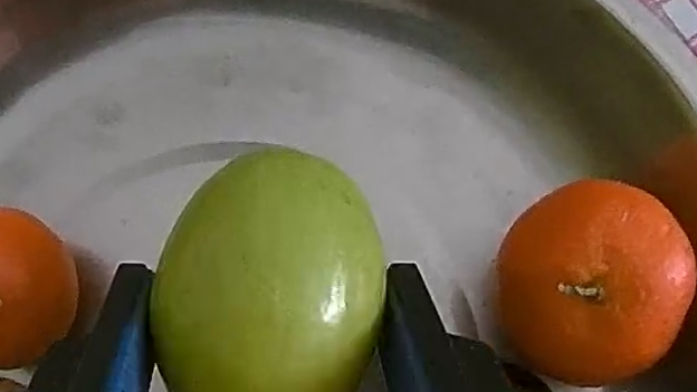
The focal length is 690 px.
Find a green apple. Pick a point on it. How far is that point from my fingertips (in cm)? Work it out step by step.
Where the fingertips would meet: at (267, 296), depth ≈ 12.9 cm
Green apple: at (273, 269), depth ≈ 10.2 cm
Forward = object depth − fingertip depth = 10.2 − 12.9 = -2.7 cm
Right of the fingertips ≈ 0.1 cm
Down from the fingertips ≈ -1.2 cm
Distance = √(forward² + right² + down²) = √((-2.7)² + 0.1² + (-1.2)²) = 3.0 cm
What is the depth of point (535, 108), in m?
0.15
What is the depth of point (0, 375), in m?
0.15
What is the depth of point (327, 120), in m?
0.16
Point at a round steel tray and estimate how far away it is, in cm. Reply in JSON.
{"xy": [390, 28], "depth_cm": 16.3}
